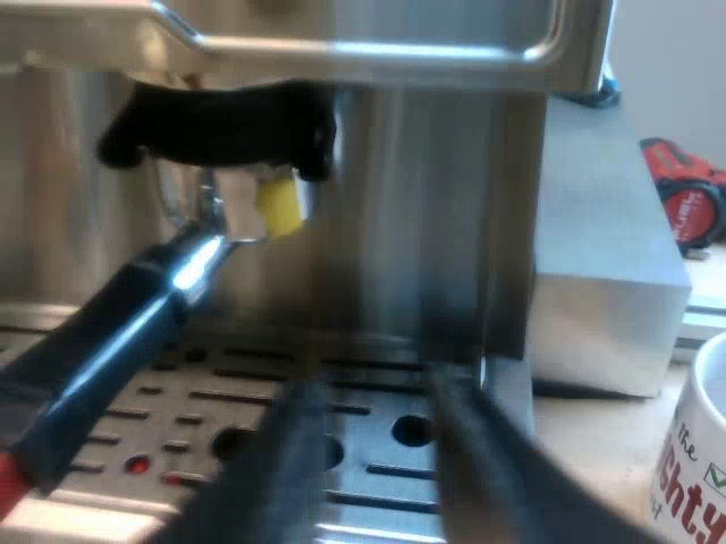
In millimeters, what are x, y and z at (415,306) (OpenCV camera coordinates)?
(21, 11, 335)

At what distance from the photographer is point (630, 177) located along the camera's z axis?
451mm

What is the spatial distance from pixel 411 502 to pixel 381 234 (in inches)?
4.67

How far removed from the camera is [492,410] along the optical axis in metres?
0.113

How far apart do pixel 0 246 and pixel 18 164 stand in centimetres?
5.3

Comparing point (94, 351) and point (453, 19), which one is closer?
point (453, 19)

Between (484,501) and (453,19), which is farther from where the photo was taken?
(453,19)

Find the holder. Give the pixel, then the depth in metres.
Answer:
(210,217), 0.263 metres

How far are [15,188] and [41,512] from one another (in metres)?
0.155

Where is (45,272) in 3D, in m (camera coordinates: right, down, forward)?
(-0.170, -0.006, 0.363)

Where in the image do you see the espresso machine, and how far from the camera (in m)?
(431, 204), 0.305 m

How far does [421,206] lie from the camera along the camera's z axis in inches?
12.06

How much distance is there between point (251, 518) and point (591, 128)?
49.2 centimetres

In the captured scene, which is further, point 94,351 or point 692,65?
point 692,65

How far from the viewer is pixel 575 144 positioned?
0.495 meters

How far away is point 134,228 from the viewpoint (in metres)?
0.338

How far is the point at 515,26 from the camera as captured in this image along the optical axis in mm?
162

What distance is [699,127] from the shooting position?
30.85 inches

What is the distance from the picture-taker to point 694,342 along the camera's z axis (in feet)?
1.326
